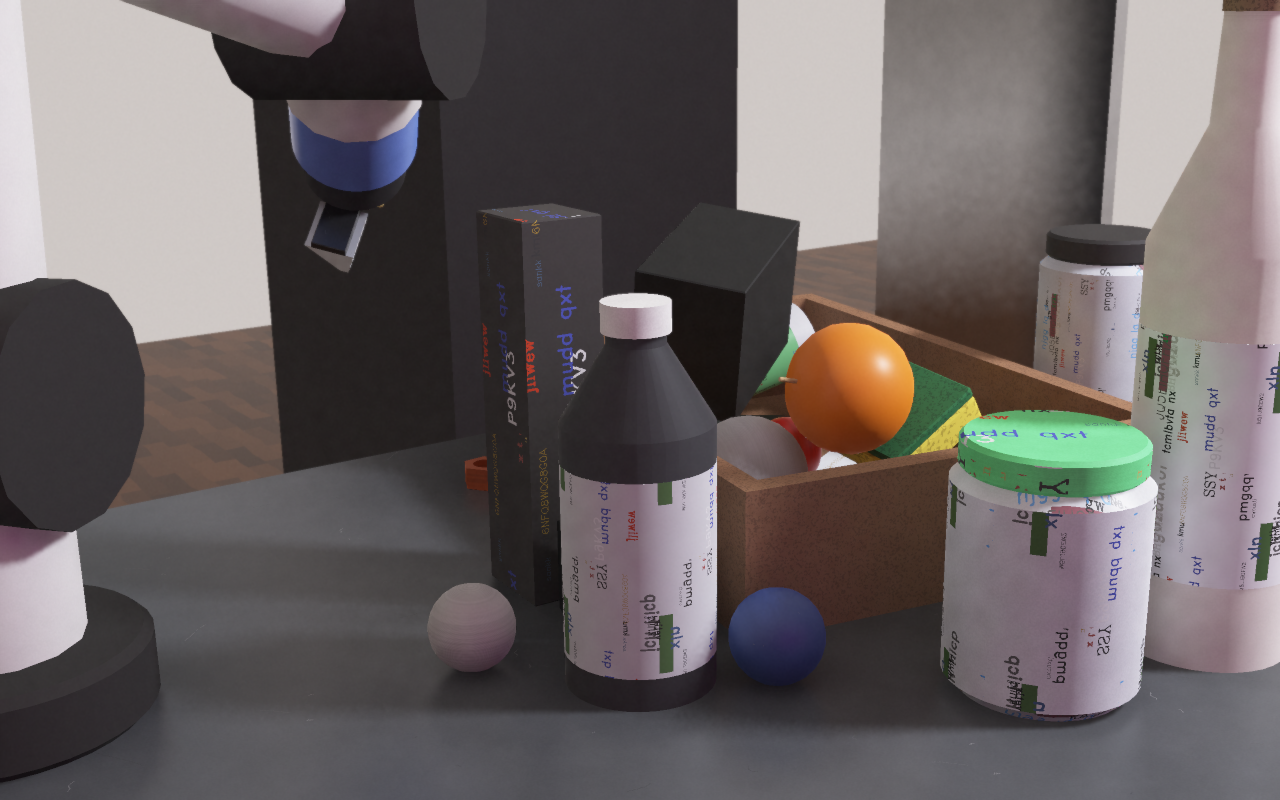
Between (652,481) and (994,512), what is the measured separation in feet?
0.456

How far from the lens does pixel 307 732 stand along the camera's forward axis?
602 mm

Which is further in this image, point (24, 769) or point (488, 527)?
point (488, 527)

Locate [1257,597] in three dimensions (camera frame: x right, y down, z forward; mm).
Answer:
(271, 87, 635)

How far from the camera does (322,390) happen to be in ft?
7.580

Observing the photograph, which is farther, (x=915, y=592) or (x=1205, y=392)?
(x=915, y=592)

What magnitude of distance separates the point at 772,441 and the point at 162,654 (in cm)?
32.6

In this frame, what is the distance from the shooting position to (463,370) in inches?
75.74

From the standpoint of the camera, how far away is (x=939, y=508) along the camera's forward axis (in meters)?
0.708

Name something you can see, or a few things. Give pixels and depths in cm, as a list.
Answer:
- jar (1048, 563): 57.9 cm
- ball (471, 627): 63.4 cm

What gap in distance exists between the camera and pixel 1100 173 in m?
2.509

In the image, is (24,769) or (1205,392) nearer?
(24,769)

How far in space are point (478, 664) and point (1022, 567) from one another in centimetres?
23.8

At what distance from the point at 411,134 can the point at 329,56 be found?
0.118 meters

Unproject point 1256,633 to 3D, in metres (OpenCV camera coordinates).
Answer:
(0.273, 0.103, 0.640)

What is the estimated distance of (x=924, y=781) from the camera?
21.99 inches

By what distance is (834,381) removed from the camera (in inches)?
29.52

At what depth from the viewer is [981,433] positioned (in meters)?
0.610
